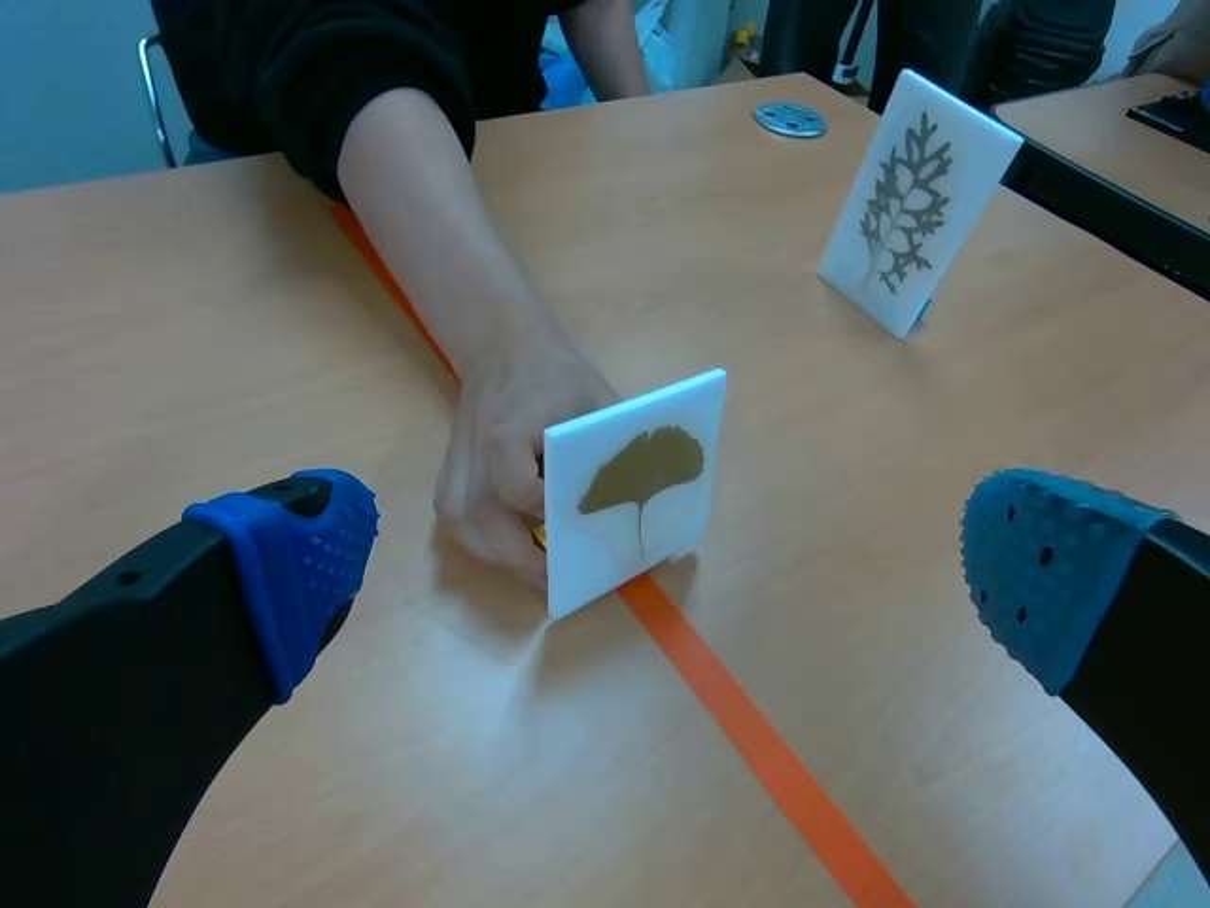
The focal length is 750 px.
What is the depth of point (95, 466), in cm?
36.0
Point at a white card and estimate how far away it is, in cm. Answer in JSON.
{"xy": [938, 156], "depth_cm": 45.0}
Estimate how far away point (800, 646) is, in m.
0.34
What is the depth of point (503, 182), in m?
0.58
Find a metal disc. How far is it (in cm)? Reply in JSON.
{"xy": [783, 118], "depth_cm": 72.2}
